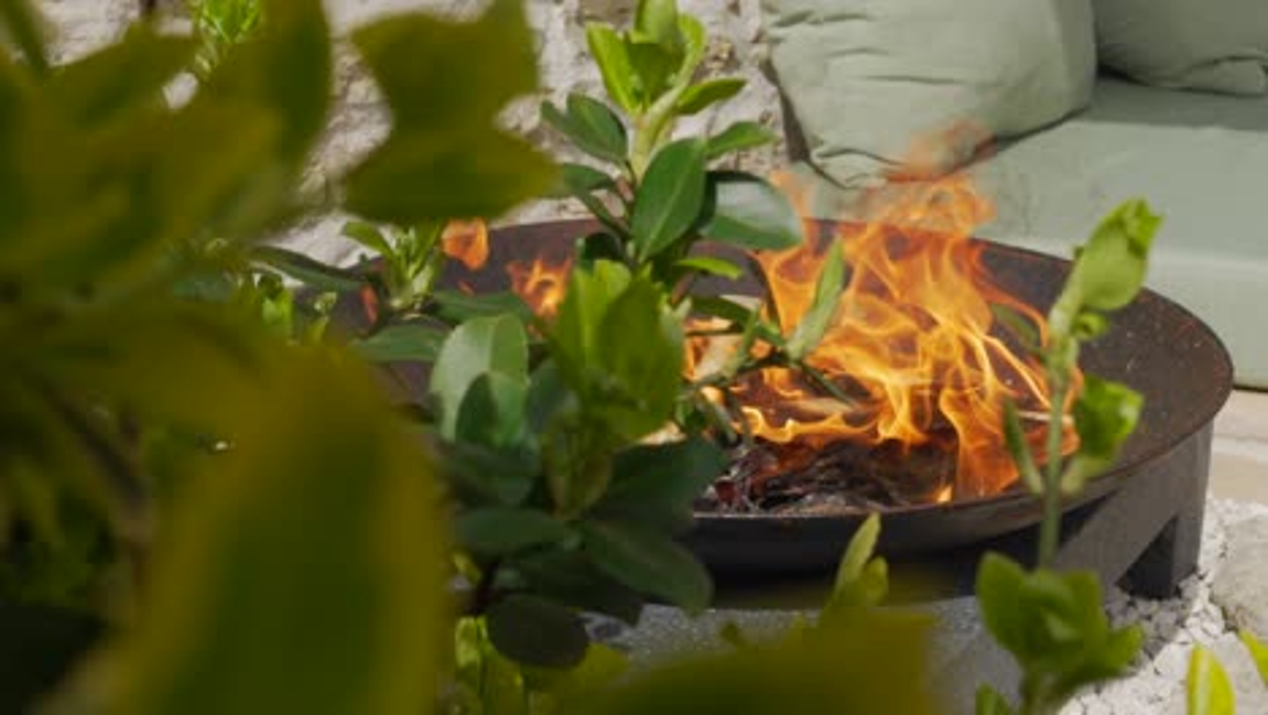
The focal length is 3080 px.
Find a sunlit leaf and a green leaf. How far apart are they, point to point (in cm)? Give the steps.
Sunlit leaf: at (638, 361), depth ≈ 126.4 cm
Green leaf: at (445, 177), depth ≈ 98.0 cm
Difference in the image plane ≈ 8.5 cm
Depth difference = 126.4 - 98.0 = 28.4 cm
Distance = sqrt(difference in the image plane^2 + depth difference^2) = sqrt(8.5^2 + 28.4^2) = 29.6 cm
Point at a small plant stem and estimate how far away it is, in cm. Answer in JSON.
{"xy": [1052, 472], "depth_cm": 121.8}
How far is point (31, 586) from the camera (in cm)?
134.4
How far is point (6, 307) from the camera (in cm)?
89.3
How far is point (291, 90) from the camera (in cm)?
96.3
